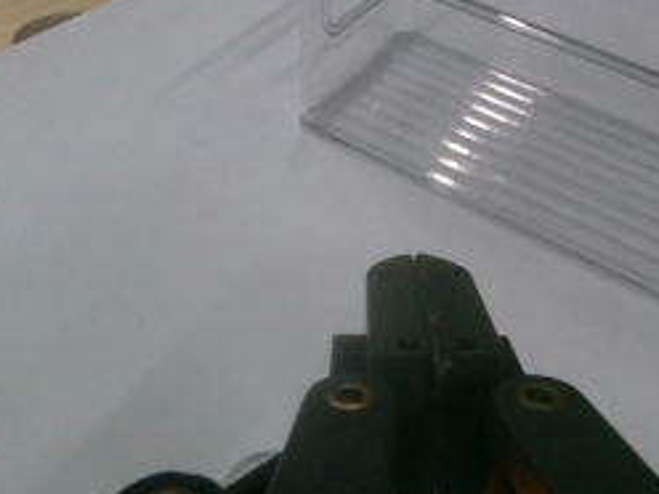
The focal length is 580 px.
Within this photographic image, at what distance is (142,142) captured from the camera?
0.735 ft

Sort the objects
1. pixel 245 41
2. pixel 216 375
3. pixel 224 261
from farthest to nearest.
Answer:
1. pixel 245 41
2. pixel 224 261
3. pixel 216 375

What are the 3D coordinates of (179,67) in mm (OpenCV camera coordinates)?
(-64, -77, 255)

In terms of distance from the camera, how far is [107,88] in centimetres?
24.3

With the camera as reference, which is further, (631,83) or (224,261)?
(631,83)

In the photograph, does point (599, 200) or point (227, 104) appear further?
point (227, 104)

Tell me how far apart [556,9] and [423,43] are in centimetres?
9.7

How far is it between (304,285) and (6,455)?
9.3 centimetres

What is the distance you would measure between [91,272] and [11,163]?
6.0 centimetres

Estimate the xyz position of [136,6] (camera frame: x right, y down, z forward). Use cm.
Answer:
(-9.2, -11.5, 28.4)

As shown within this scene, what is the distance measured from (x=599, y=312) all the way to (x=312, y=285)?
9.7cm

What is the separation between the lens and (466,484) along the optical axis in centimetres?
6.7

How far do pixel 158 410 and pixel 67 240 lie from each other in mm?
70

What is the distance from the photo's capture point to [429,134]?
0.238 metres

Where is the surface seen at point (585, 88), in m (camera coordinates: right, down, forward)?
(0.122, -0.075, 0.271)

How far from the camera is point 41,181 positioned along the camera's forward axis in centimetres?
20.8

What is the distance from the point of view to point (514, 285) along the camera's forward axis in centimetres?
19.4

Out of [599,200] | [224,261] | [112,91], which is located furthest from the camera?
[112,91]

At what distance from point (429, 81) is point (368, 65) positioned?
0.093 ft

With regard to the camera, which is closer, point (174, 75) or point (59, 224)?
point (59, 224)

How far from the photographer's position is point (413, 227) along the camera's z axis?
0.207m

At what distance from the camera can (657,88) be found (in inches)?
10.91

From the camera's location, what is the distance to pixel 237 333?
0.175 m
